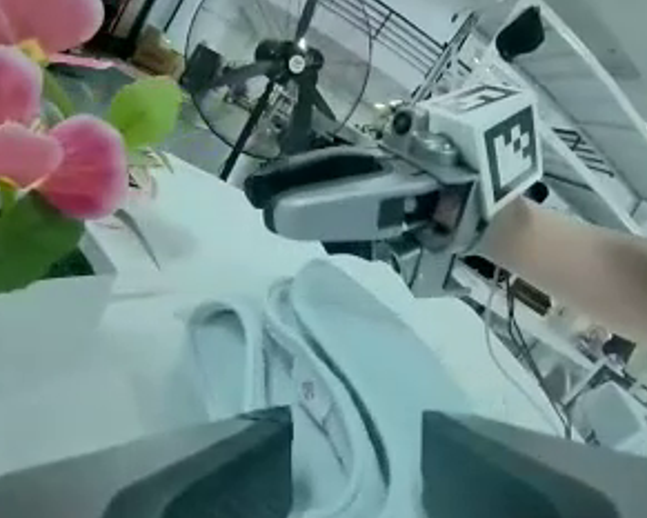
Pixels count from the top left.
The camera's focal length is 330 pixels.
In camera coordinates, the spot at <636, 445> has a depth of 0.94 metres.
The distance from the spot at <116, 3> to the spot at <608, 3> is 5.00 metres.
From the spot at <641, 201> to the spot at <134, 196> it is 3.14 metres.
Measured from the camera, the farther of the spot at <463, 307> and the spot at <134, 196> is the spot at <463, 307>.
